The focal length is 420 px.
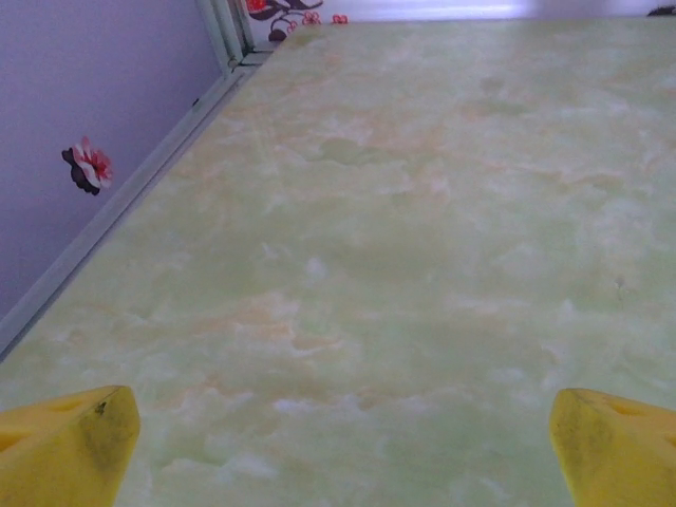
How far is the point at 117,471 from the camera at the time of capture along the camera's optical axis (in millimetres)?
88

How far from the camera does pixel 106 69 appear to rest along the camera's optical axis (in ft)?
1.055

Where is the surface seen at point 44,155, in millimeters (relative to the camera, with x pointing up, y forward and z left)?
(68, 285, 203)

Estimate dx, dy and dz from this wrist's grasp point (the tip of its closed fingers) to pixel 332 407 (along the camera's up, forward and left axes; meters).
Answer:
(-0.031, 0.069, 0.003)

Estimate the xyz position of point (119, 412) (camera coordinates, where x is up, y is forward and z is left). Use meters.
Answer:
(-0.034, 0.089, 0.047)

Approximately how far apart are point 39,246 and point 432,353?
275 mm

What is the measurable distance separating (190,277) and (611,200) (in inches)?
8.89

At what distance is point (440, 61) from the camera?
13.61 inches

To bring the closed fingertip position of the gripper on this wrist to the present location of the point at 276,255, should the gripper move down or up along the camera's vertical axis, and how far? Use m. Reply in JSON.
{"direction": "up", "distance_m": 0.029}

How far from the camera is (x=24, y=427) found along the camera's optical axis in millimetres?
72

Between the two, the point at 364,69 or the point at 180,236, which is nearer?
the point at 180,236

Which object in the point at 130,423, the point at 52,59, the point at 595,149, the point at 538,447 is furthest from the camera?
the point at 52,59

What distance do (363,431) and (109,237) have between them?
21.4 cm

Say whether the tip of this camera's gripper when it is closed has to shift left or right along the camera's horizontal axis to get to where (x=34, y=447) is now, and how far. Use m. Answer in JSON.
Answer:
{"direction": "left", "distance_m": 0.050}

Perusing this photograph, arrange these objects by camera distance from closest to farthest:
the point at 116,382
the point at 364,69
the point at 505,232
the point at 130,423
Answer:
the point at 130,423 → the point at 116,382 → the point at 505,232 → the point at 364,69

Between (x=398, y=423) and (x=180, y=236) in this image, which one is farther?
(x=180, y=236)

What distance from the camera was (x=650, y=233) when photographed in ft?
0.648

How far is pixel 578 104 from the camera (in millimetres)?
277

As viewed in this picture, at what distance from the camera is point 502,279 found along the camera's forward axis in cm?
19.3

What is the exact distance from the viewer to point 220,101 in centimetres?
37.7

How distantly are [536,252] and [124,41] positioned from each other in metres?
0.347

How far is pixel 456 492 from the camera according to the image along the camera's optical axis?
0.454 ft

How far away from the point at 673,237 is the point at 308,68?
30.2 centimetres

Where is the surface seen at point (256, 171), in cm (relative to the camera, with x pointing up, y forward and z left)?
(5.4, 27.7, 5.5)

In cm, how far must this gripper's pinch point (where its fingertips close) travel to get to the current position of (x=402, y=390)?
7.8

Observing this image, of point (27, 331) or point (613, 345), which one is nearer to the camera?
point (613, 345)

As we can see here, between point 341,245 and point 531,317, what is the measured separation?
9.8 cm
